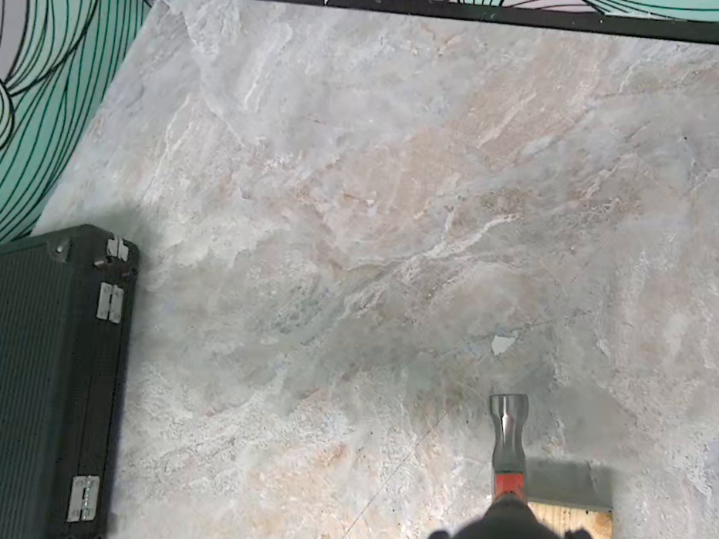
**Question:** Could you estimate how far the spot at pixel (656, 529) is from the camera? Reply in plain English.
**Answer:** It's roughly 13 inches from the lens.

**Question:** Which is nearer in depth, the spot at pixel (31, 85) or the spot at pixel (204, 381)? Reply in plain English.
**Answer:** The nearer one is the spot at pixel (204, 381).

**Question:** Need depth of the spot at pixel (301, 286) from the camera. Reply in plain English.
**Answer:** Somewhere near 21 inches.

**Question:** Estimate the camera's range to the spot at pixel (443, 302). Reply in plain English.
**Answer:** Depth: 18 inches.

